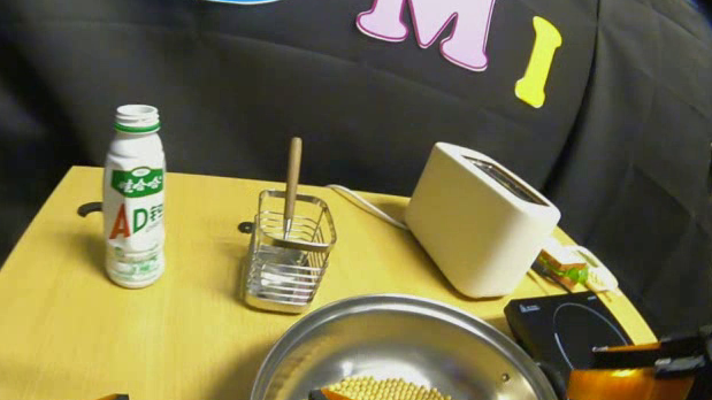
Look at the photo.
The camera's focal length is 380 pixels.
I want to know how far the surface at [358, 4] is from the camera.
=> 24.8in
So how far away from us is the surface at [441, 214] in this picture?
=> 22.9in
Is the surface at [183, 250] nearer than 30in to the camera or not? True or false?
=> true
ok so the surface at [266, 12] and the surface at [345, 63], which one is further away from the camera in this shot
=> the surface at [345, 63]
is the surface at [435, 98] further away than 51in from cam
True or false?
=> false
How far from the camera would you say the surface at [237, 145] is?
=> 27.2in
